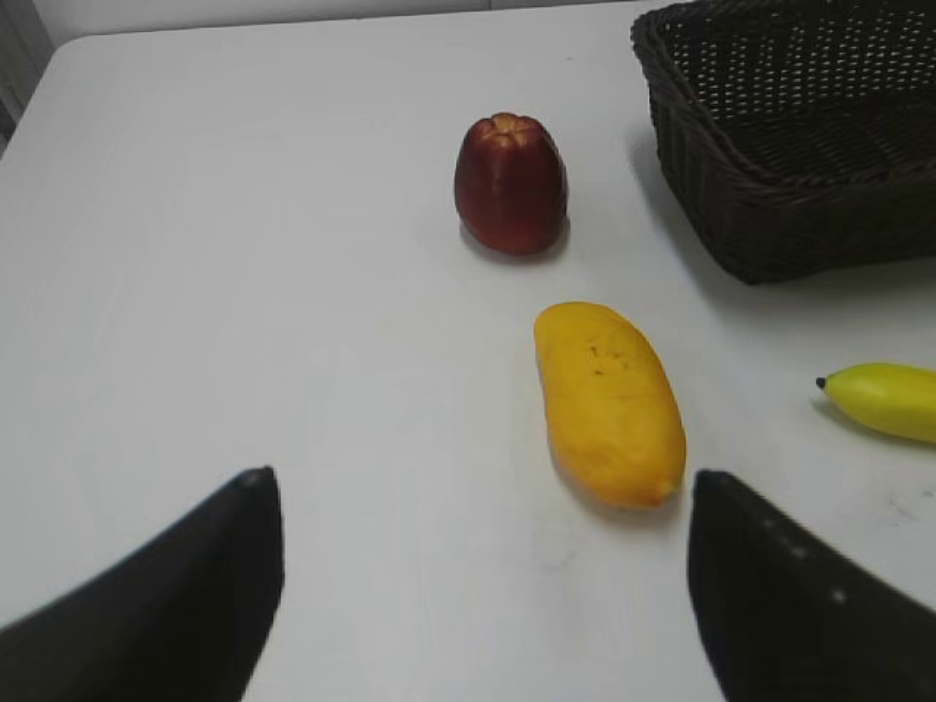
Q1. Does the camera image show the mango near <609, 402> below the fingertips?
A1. no

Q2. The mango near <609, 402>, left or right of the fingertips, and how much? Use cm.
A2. 6.3cm right

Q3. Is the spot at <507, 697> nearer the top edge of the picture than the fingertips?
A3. no

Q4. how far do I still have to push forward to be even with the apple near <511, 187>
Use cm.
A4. 34.7cm

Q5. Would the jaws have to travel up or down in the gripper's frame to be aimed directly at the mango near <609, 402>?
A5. down

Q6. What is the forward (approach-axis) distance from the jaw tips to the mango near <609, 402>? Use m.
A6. 0.203m

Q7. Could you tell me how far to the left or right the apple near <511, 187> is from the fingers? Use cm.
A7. 2.2cm right

